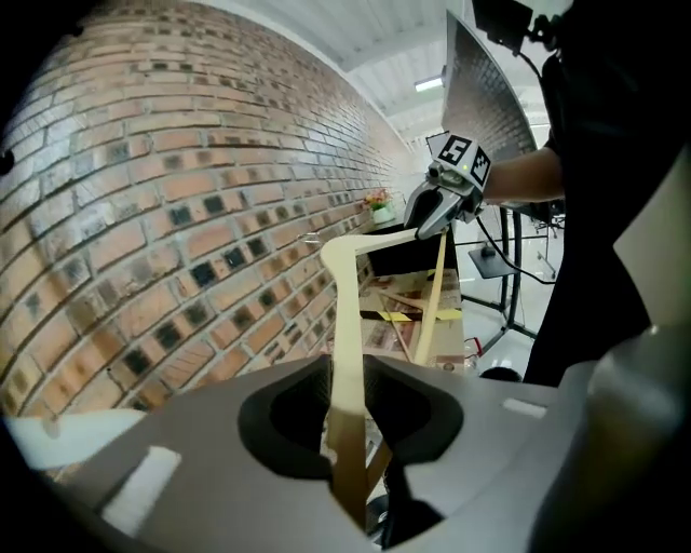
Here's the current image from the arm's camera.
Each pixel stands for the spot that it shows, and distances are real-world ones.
> how far apart point (202, 234) and point (298, 307)
301 mm
> Which is further off, point (202, 234) or point (298, 307)?
point (298, 307)
> Are the camera and point (446, 154) less than 100 mm apart? True or false?
false
> Point (436, 206) and point (287, 203): which one is nearer to the camera?
point (436, 206)
> So how far is point (436, 149) from point (271, 238)?
2047 mm
> farther from camera: point (271, 238) than point (436, 149)? True or false?
false
